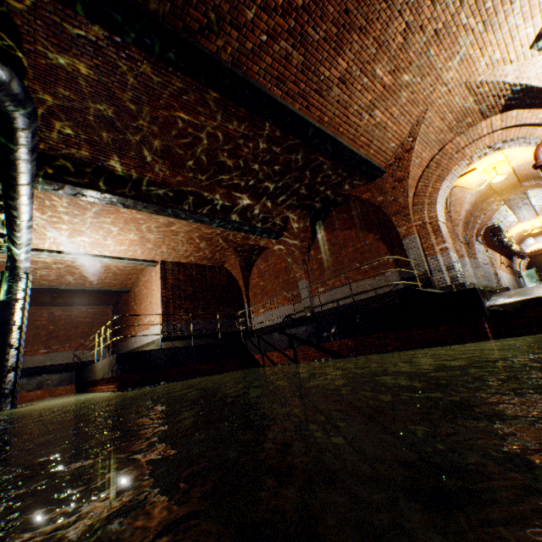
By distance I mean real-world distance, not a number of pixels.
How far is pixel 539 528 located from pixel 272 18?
10.1 meters

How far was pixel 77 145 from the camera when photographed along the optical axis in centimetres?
656

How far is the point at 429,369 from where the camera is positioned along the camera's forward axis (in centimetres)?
648

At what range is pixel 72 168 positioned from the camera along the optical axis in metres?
7.04

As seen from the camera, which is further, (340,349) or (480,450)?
(340,349)

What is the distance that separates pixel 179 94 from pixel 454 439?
9515 mm

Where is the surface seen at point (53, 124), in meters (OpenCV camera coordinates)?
(-4.82, -3.26, 6.01)

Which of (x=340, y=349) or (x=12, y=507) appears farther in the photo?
(x=12, y=507)

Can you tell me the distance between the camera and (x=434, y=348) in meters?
6.45

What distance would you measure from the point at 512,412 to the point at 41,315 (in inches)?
911

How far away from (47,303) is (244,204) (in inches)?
637

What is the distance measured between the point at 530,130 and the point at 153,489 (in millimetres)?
14955

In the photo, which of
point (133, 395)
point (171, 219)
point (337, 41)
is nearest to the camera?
point (337, 41)

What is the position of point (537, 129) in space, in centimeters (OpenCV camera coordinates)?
(694, -370, 707)

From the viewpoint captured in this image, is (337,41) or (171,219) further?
(171,219)

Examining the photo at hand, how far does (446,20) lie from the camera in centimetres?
521

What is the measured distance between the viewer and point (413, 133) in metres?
7.83

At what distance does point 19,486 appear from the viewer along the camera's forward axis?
41.1 ft

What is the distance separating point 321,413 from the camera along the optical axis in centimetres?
872

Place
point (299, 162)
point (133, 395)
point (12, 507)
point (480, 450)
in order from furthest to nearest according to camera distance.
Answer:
point (12, 507)
point (133, 395)
point (299, 162)
point (480, 450)

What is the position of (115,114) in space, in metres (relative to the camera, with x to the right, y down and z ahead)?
(-3.47, -3.48, 6.04)

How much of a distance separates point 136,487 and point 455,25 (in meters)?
14.0

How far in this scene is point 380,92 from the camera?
6.46 metres
